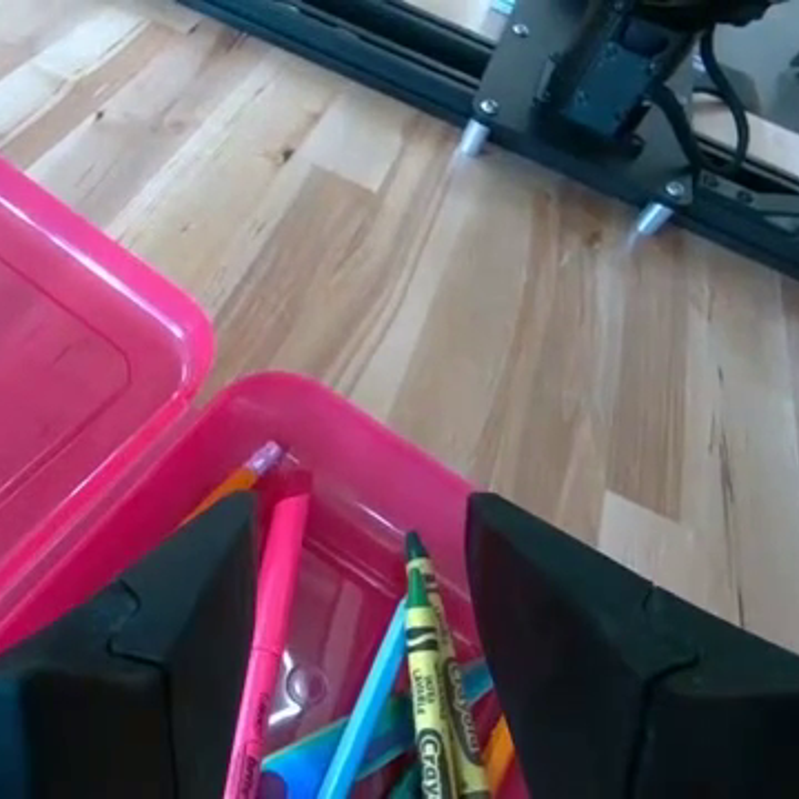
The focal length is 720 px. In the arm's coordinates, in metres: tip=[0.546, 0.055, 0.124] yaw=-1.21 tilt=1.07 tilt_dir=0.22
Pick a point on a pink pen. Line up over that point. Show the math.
Pink pen: pixel (289, 511)
Going straight down, the gripper lands at: (243, 741)
Gap right in the picture ≈ 0.009 m
Gap up in the picture ≈ 0.065 m
Picture right, in the arm's axes = (cos(yaw), sin(yaw)) = (cos(-1.21), sin(-1.21)) = (0.353, -0.936)
Picture up, in the arm's axes = (-sin(yaw), cos(yaw)) = (0.936, 0.353)
Move = gap right * picture right + gap up * picture up = 0.009 * (0.353, -0.936) + 0.065 * (0.936, 0.353) = (0.064, 0.015) m
Target = tip + move = (0.546, 0.055) + (0.064, 0.015) = (0.610, 0.070) m
Length of the move = sqrt(0.064^2 + 0.015^2) = 0.066 m
Lined up already (within 0.02 m)? 0.066 >= 0.02, so no
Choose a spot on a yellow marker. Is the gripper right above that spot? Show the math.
Yellow marker: pixel (467, 751)
Going straight down, the gripper lands at: (243, 741)
Gap right in the picture ≈ 0.059 m
Gap up in the picture ≈ -0.003 m
Picture right, in the arm's axes = (cos(yaw), sin(yaw)) = (cos(-1.21), sin(-1.21)) = (0.353, -0.936)
Picture up, in the arm's axes = (-sin(yaw), cos(yaw)) = (0.936, 0.353)
Move = gap right * picture right + gap up * picture up = 0.059 * (0.353, -0.936) + (-0.003) * (0.936, 0.353) = (0.018, -0.056) m
Target = tip + move = (0.546, 0.055) + (0.018, -0.056) = (0.564, -0.001) m
Length of the move = sqrt(0.018^2 + (-0.056)^2) = 0.059 m
Lined up (within 0.02 m)? 0.059 >= 0.02, so no
